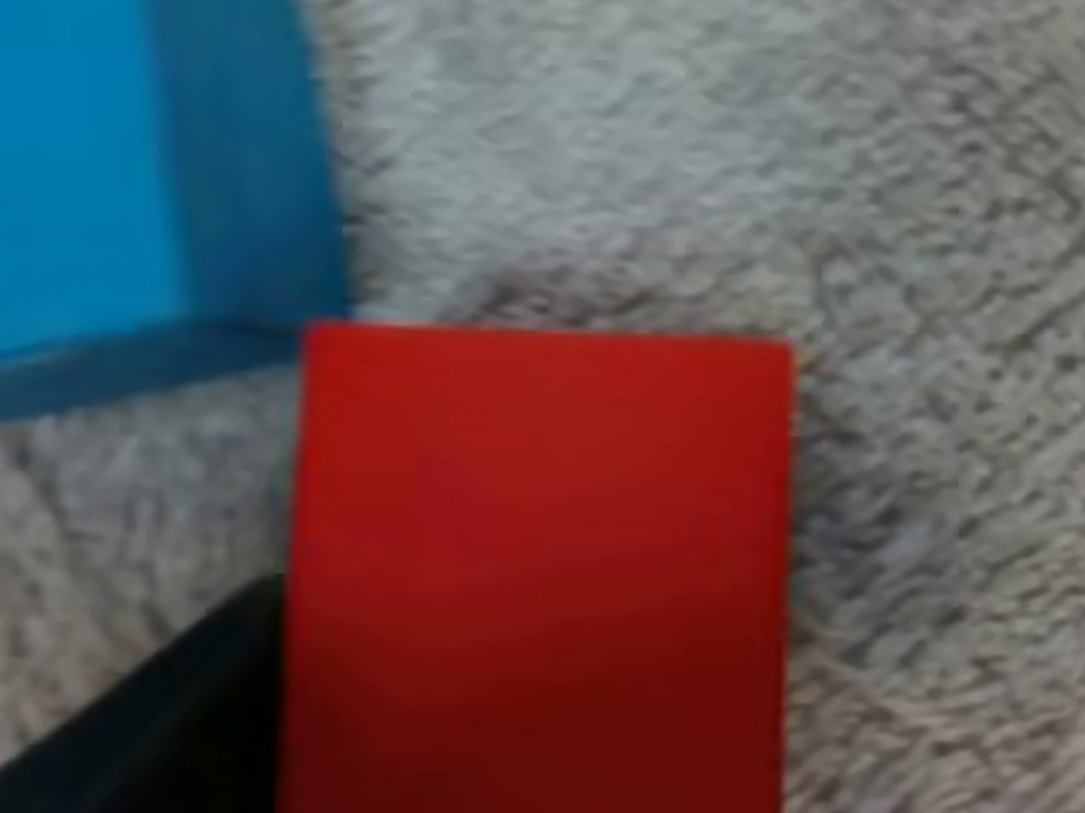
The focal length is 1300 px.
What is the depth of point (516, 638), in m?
0.097
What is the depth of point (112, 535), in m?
0.139
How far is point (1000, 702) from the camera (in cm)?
13.7
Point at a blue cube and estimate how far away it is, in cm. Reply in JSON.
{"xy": [150, 108], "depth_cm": 10.0}
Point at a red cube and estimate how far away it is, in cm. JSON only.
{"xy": [538, 568], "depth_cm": 9.9}
